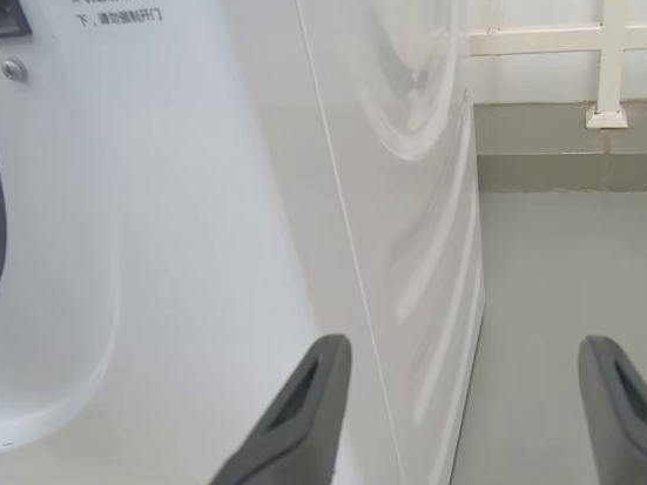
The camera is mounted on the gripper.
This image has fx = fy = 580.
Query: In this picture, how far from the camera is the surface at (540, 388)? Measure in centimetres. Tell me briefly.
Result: Approximately 62.0 cm.
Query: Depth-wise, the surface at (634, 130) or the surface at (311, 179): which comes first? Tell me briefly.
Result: The surface at (311, 179).
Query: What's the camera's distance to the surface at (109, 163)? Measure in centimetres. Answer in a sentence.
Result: I'd estimate 23.0 cm.
